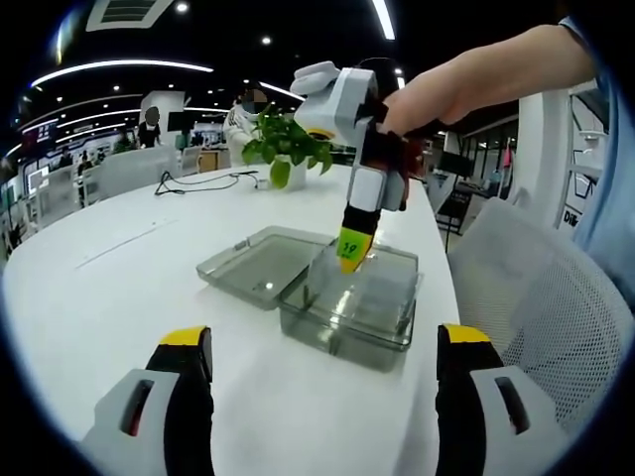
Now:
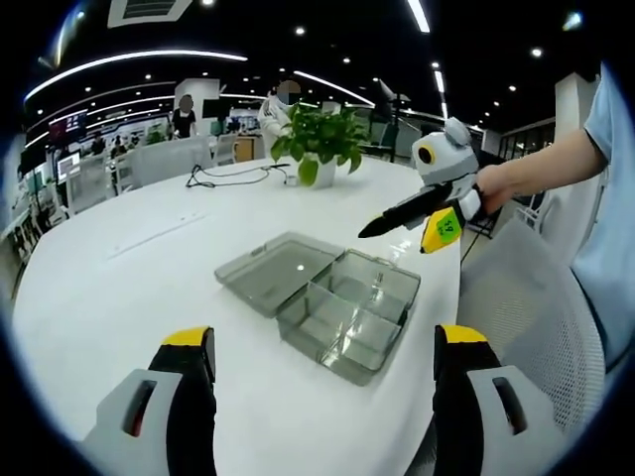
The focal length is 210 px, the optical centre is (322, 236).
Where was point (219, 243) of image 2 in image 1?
[196, 243]
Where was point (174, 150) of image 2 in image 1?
[141, 161]
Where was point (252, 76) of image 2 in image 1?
[216, 89]
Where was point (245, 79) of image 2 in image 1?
[210, 92]
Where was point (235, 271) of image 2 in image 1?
[220, 266]
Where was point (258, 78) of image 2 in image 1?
[222, 91]
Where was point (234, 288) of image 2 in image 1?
[222, 283]
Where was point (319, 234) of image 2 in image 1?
[301, 229]
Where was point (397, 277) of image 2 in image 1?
[392, 258]
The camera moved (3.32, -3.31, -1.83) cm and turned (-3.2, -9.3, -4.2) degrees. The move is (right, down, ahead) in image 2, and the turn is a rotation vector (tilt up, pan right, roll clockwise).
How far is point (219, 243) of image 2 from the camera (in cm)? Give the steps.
Match in image 1: (196, 243)
Lens distortion: too large to triangulate
Estimated depth ≈ 36.9 cm
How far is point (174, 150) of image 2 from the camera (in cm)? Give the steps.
Match in image 1: (141, 161)
Lens distortion: too large to triangulate
Estimated depth ≈ 84.9 cm
